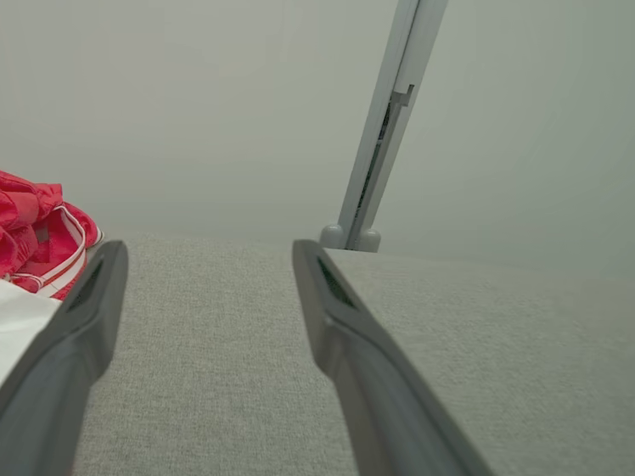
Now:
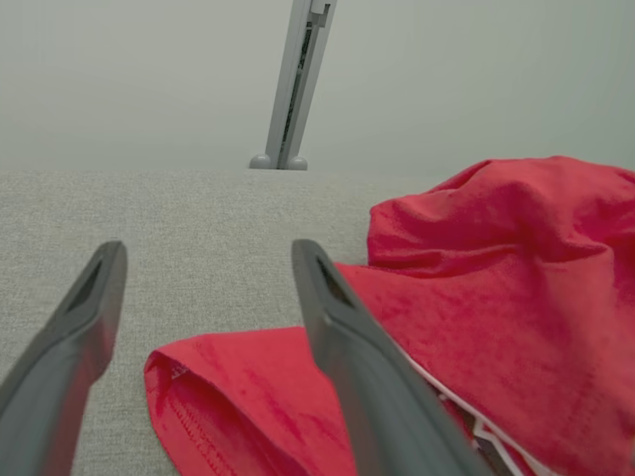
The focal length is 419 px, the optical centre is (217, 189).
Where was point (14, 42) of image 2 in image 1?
[109, 107]
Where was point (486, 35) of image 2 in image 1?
[578, 118]
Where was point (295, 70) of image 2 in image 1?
[374, 145]
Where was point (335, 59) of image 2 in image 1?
[416, 136]
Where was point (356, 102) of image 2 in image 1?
[435, 178]
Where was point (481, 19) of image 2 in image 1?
[573, 102]
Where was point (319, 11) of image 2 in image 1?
[402, 91]
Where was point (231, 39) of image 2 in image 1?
[312, 113]
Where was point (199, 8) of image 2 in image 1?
[283, 84]
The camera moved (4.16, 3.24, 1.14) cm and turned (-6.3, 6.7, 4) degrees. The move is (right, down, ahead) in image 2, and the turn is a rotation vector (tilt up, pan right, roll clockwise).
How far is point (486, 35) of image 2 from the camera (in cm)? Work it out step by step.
In image 1: (578, 118)
Lens distortion: too large to triangulate
Estimated depth ≈ 71.6 cm
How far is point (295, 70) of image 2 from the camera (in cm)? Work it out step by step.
In image 1: (374, 145)
Lens distortion: small
With the camera's turn undone = (374, 145) rotated by (6.3, -6.7, -4) degrees = (318, 91)
Shift in x = 318 - 295 = 23 px
Pixels from centre = 318 - 217 = 101 px
Depth = (focal length · move right - pixels from centre · move ahead) / shift = (419 · 4.16 - 101 · 1.14) / 23 = (1743.04 - 115.14) / 23 = 1627.9 / 23 = 70.8 cm
